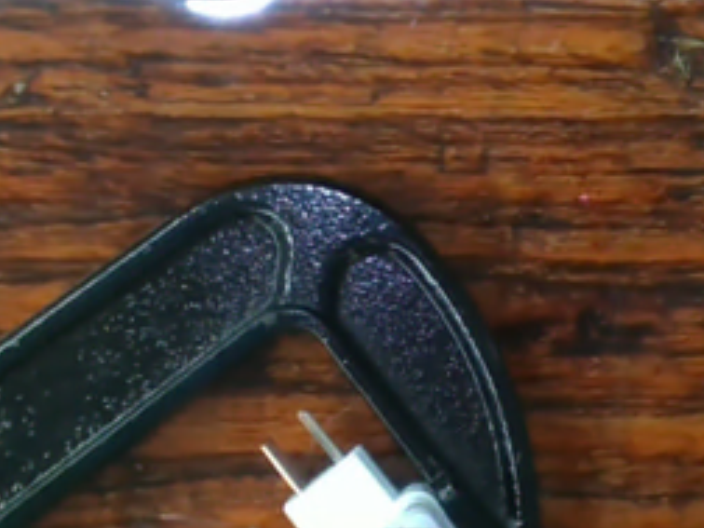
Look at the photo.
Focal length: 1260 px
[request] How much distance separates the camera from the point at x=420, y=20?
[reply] 37.0 centimetres
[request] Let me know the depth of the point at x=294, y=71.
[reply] 37.1 centimetres
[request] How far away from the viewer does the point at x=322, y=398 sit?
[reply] 36.4 centimetres
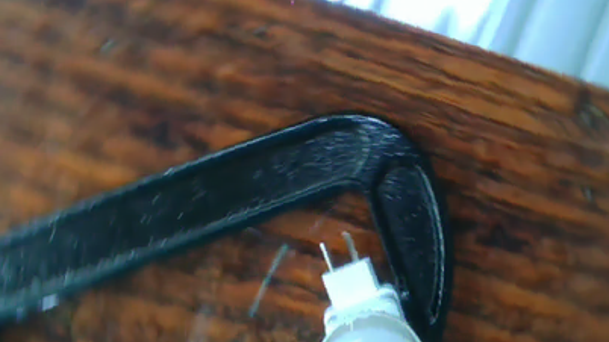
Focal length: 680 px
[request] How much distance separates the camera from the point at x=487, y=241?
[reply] 37.9 centimetres
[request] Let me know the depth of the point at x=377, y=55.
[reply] 38.5 centimetres
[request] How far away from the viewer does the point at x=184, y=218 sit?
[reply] 38.2 centimetres
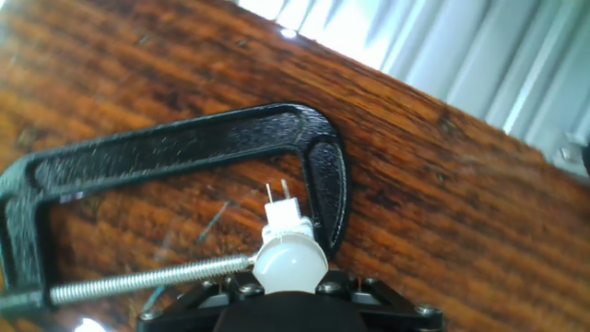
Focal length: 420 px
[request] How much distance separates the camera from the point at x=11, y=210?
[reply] 34.1 centimetres
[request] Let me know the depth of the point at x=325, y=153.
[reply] 35.0 centimetres
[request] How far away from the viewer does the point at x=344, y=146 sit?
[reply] 35.1 centimetres
